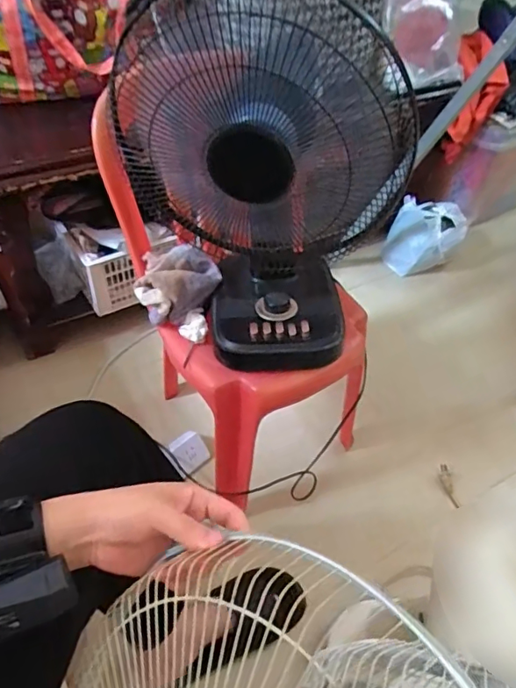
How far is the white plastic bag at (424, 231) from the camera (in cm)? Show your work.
Endpoints: (441, 201), (406, 276)
Real span ≈ 22.8 cm
Span in the image = sqrt((441 - 406)^2 + (276 - 201)^2) = 83 px
Focal length ≈ 510 px
Depth = focal length * real span / span in the image = 510 * 22.8 / 83 = 140.1 cm
